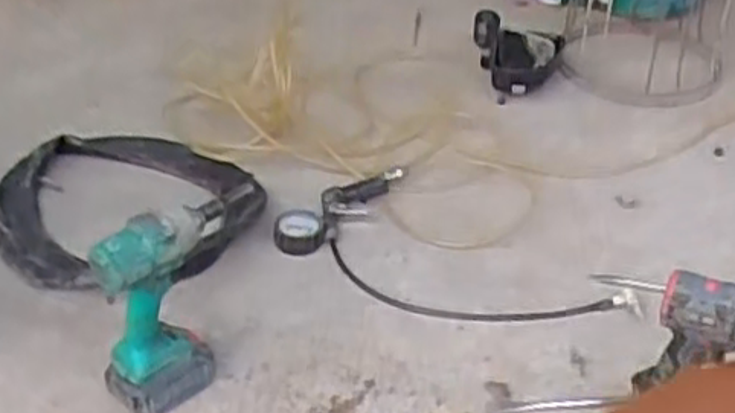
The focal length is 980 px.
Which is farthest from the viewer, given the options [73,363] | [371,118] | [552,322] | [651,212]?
[371,118]

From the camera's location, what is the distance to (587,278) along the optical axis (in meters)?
1.34

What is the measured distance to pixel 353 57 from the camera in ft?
5.17

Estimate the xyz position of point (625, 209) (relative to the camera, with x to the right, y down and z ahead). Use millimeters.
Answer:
(387, 5, 1456)

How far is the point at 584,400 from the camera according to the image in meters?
1.14

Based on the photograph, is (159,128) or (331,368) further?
(159,128)

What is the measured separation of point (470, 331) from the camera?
48.92 inches

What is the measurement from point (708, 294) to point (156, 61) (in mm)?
999

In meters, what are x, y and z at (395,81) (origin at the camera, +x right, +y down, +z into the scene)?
(0.046, -0.205, 1.601)

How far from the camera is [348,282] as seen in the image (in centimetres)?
130.7

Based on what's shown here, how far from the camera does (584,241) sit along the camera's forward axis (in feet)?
4.54

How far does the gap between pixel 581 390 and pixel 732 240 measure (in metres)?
0.41

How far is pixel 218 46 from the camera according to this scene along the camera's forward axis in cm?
154.5

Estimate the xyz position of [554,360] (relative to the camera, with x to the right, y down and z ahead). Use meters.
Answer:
(0.235, 0.194, 1.225)

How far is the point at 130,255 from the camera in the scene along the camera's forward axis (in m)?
1.00

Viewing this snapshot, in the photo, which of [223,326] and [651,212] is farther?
[651,212]

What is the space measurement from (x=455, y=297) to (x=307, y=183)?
32.3 centimetres

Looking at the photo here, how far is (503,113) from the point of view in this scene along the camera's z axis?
62.45 inches

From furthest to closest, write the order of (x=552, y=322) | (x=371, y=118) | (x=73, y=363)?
(x=371, y=118), (x=552, y=322), (x=73, y=363)

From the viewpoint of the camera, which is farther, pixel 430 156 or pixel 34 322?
pixel 430 156

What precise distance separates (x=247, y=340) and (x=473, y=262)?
0.34m

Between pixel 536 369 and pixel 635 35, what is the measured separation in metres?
0.87

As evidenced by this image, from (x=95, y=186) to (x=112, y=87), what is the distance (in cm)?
20.7
